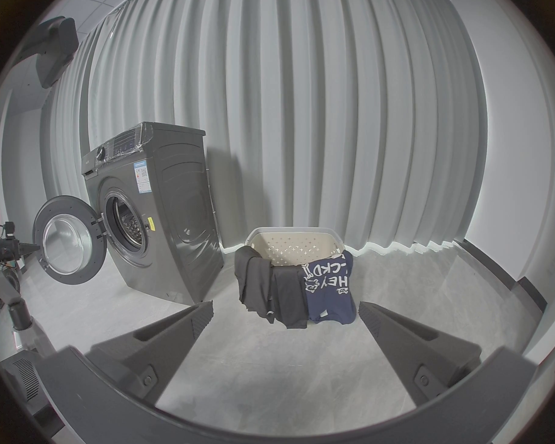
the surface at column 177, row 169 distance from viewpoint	22.4 inches.
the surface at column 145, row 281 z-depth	26.5 inches.
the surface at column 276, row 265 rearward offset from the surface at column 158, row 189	13.6 inches.
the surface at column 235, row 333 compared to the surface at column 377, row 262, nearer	The surface at column 235, row 333.
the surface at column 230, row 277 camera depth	36.9 inches.
